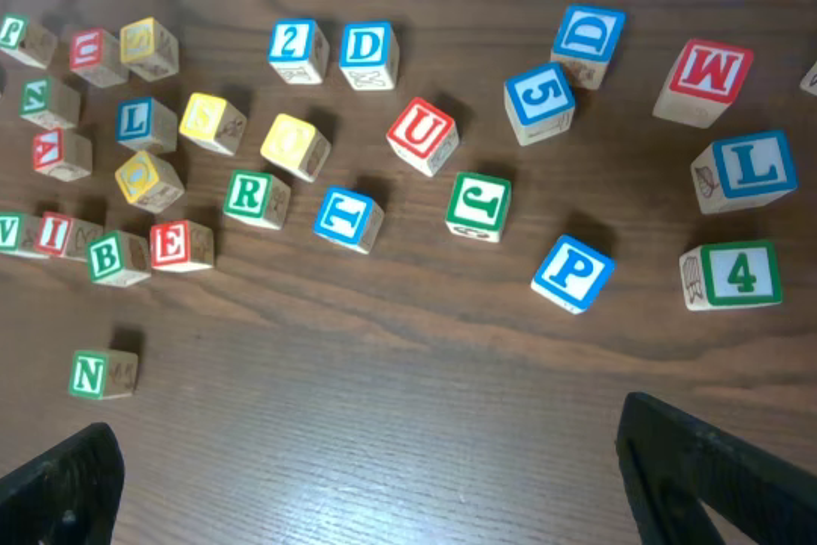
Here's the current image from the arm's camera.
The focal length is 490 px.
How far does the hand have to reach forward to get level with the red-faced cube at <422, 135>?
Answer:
Approximately 221 millimetres
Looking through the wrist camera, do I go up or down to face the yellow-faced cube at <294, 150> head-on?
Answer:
Up
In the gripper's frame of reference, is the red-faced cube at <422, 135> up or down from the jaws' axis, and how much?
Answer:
24 millimetres up
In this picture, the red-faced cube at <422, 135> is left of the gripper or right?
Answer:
Right
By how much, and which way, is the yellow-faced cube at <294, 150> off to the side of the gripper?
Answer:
38 millimetres left
